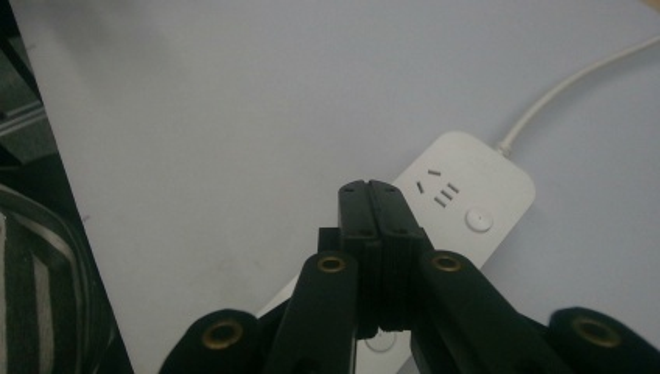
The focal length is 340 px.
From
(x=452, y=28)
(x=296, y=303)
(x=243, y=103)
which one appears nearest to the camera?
(x=296, y=303)

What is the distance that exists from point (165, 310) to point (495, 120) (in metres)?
0.266

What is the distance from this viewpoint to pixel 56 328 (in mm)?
228

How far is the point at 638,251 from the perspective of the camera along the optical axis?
0.214 m

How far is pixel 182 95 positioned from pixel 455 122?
220mm

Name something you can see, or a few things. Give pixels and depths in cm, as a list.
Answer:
- power strip [458, 194]: 19.7 cm

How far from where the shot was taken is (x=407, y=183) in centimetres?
20.2

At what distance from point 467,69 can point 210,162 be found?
8.84 inches

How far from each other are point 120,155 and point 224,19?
163 mm

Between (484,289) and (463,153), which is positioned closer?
(484,289)

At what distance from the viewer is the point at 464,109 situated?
26.7 cm

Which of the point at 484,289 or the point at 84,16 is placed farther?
the point at 84,16

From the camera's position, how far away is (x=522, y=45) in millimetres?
300

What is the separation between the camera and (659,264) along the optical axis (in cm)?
21.1

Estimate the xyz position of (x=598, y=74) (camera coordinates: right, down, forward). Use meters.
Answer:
(0.228, -0.095, 0.284)

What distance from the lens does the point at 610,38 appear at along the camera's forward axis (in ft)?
0.987

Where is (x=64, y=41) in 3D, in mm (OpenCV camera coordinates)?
(-245, -135, 311)

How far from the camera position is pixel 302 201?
23.3cm
